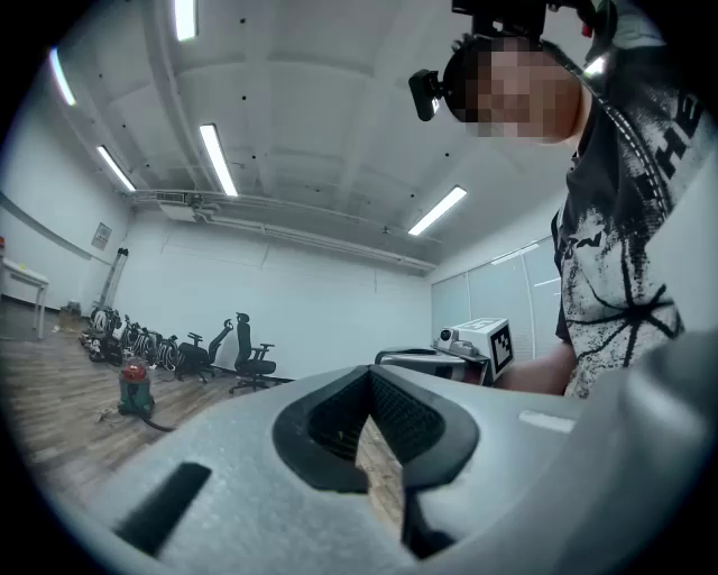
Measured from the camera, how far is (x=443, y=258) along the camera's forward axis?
3682 mm

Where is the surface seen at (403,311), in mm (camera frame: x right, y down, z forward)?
(914, 625, 3802)

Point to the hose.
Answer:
(157, 423)

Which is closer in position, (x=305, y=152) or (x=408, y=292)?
(x=305, y=152)

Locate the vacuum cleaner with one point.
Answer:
(135,389)

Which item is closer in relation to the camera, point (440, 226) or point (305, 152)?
point (305, 152)

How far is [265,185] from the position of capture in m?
2.810

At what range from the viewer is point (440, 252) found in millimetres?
3817

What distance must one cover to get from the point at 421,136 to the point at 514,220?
6.381ft

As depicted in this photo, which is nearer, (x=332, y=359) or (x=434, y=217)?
(x=434, y=217)

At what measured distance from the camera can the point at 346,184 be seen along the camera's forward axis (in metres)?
2.995

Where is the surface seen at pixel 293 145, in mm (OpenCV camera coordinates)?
(-1126, -2239, 2174)

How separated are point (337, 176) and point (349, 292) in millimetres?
2295

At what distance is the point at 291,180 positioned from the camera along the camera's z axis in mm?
2877

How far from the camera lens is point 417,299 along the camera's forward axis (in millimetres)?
4004

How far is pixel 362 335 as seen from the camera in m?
3.396

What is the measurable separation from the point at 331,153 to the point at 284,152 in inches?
31.81

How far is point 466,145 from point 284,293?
13.159 feet

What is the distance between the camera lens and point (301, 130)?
1954mm
